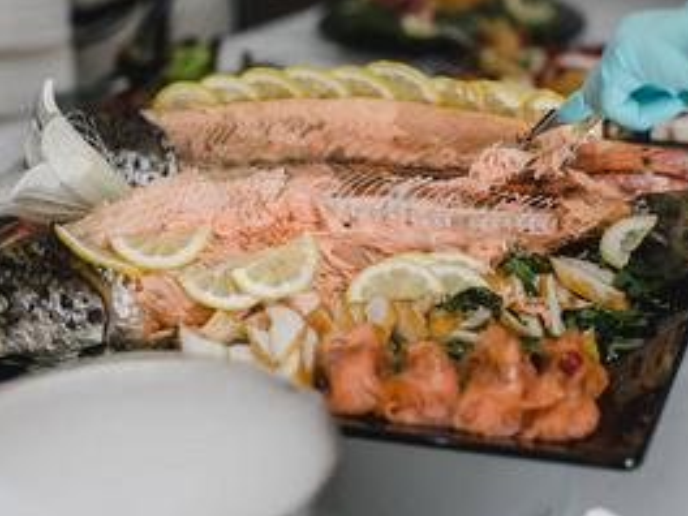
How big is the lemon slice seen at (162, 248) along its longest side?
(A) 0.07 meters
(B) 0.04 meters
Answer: A
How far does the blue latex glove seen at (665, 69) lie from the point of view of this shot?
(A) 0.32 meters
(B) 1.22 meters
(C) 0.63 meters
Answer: B
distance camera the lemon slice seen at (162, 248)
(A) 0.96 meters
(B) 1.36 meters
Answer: B
